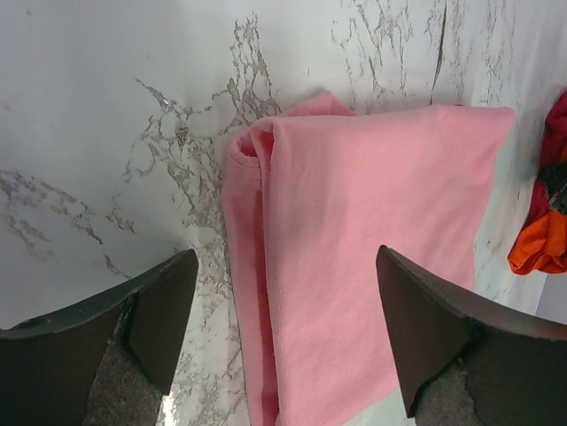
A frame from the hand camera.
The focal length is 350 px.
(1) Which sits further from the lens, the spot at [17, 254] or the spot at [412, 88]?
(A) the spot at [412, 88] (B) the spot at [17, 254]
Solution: A
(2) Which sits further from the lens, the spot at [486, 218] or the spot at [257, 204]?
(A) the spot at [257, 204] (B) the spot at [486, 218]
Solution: B
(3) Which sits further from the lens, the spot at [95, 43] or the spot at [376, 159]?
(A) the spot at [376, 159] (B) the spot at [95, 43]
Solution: A
